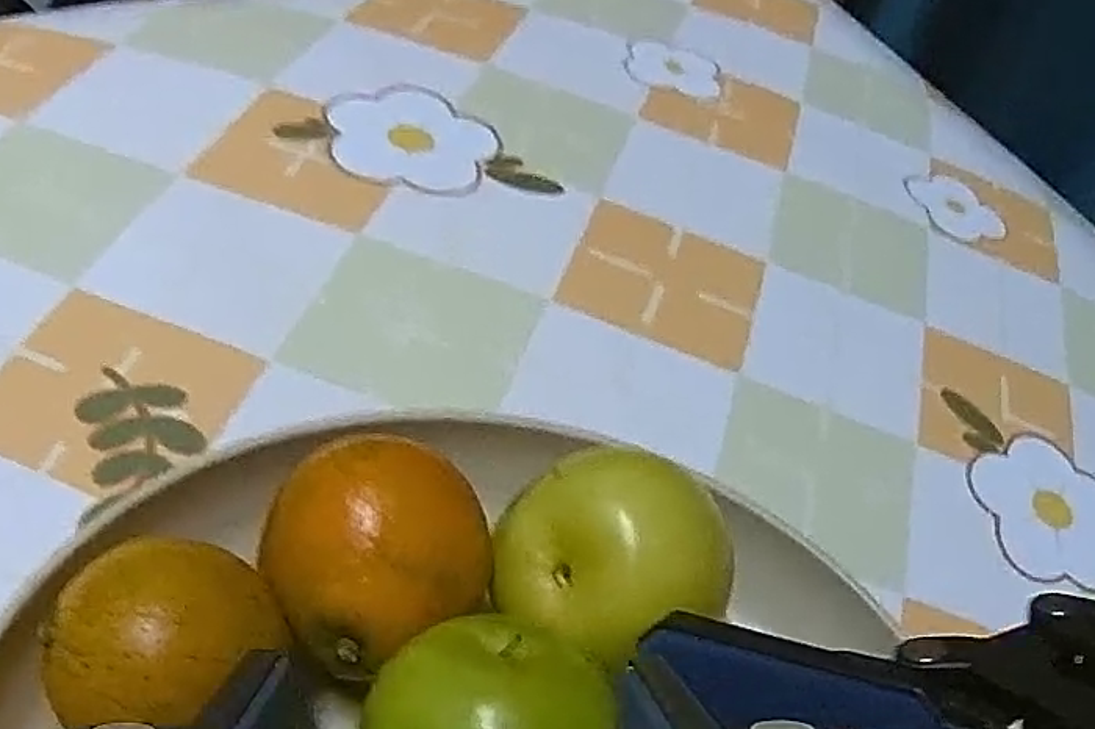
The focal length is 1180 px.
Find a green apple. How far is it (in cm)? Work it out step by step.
Pixel: (618, 535)
Endpoints: (515, 499), (725, 611)
Apparent size = sqrt((725 - 515)^2 + (611 - 499)^2) = 238 px
True size ≈ 4.4 cm
Depth = focal length * true size / apparent size = 1180 * 4.4 / 238 = 21.8 cm
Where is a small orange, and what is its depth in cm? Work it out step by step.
Pixel: (376, 543)
Endpoints: (281, 603), (468, 484)
Apparent size = sqrt((468 - 281)^2 + (603 - 484)^2) = 222 px
True size ≈ 3.9 cm
Depth = focal length * true size / apparent size = 1180 * 3.9 / 222 = 20.7 cm
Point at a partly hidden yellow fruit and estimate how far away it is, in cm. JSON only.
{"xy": [149, 628], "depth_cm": 17.7}
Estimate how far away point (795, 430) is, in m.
0.298
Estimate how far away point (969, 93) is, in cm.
55.4
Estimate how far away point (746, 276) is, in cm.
33.9
